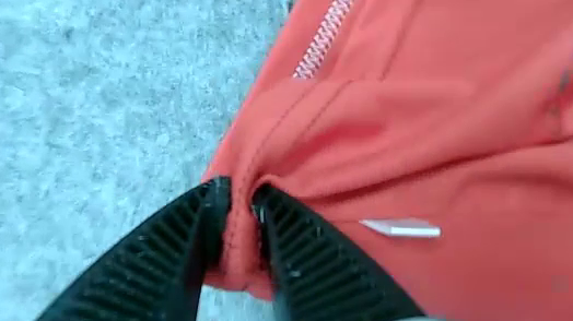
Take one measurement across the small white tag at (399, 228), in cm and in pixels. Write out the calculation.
True span: about 2.0 cm
Edges: (370, 228), (440, 228)
Span in pixels = 440 - 370 = 70 px
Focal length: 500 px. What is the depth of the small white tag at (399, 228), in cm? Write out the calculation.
Depth = focal length * true span / span in pixels = 500 * 2.0 / 70 = 14.3 cm
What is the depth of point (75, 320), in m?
0.081
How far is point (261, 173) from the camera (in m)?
0.137
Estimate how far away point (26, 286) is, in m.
0.166
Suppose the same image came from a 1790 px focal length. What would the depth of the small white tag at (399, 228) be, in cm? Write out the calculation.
Depth = focal length * true span / span in pixels = 1790 * 2.0 / 70 = 51.1 cm
